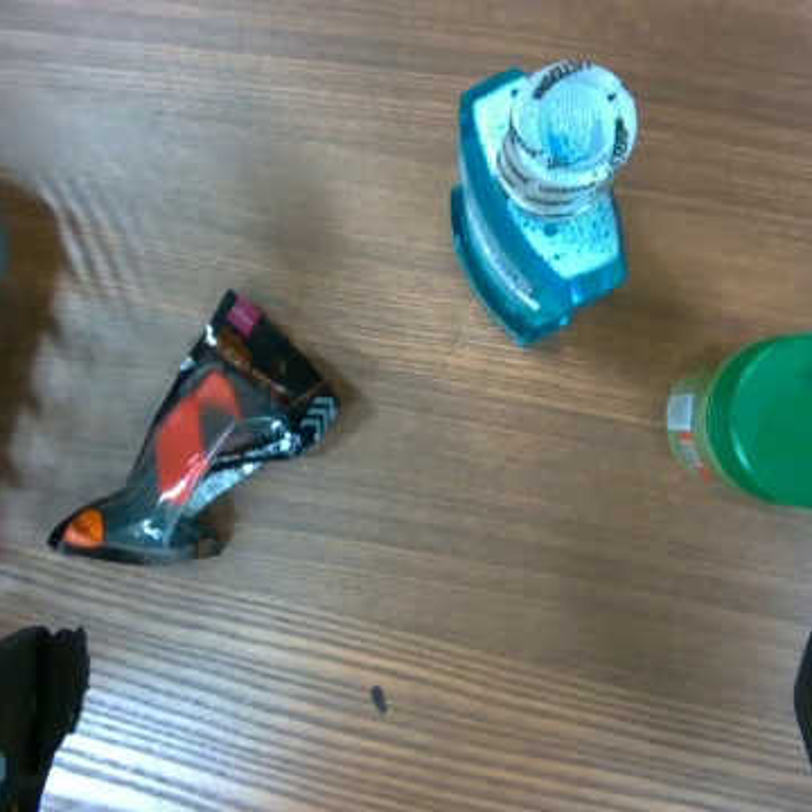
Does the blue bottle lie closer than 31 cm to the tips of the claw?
yes
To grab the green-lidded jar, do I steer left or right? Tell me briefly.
The green-lidded jar is positioned to the gripper's right.
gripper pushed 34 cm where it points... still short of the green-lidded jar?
no
